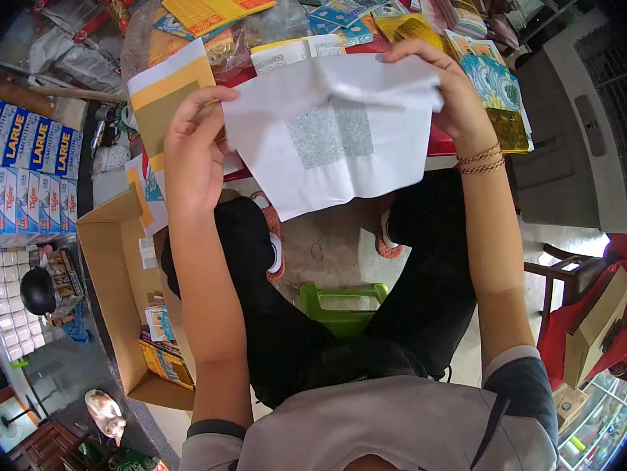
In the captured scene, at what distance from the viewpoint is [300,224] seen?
2.522ft

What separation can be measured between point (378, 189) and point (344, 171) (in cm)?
4.8

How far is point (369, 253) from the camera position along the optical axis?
77.8 centimetres

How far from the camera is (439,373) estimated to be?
1.254ft

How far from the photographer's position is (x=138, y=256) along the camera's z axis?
870 millimetres

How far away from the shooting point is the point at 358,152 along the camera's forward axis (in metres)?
0.222

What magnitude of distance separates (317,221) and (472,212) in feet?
1.813

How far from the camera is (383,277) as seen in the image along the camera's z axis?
0.783 m

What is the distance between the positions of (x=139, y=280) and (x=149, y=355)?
0.330 m

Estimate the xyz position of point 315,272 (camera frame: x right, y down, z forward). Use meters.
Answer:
(0.005, 0.120, 0.783)

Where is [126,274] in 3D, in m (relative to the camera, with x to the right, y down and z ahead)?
(-0.760, 0.151, 0.758)

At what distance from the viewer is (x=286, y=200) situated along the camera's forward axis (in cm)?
26.8

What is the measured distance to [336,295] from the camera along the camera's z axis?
794 mm

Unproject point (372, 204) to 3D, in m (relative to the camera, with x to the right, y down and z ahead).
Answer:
(0.190, -0.101, 0.756)

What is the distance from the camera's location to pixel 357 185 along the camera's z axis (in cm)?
25.9
